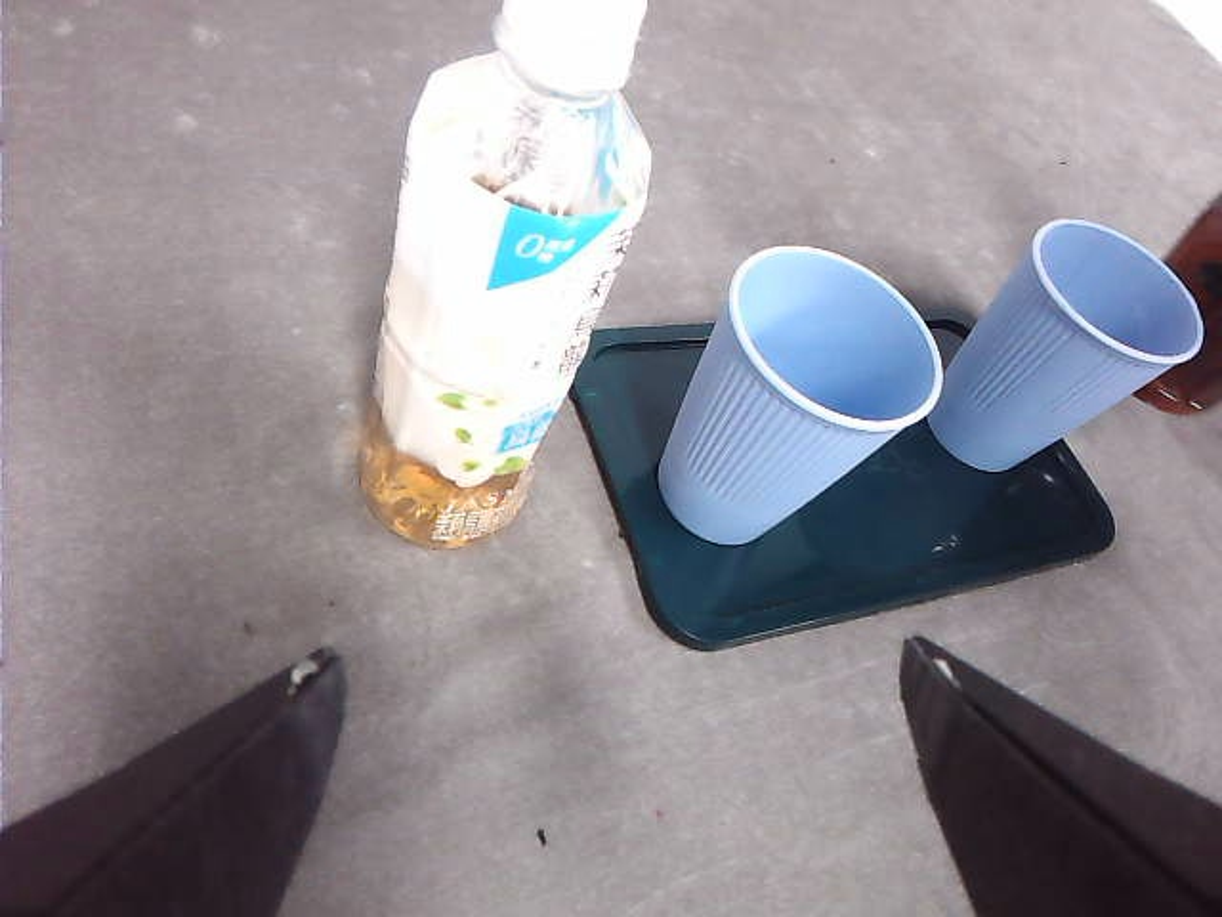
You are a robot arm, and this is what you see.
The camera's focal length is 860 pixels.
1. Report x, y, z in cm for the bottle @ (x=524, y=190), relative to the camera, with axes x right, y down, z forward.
(-2.4, -6.3, 20.2)
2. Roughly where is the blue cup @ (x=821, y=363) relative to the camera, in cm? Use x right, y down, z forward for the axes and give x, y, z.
(7.9, -3.9, 35.0)
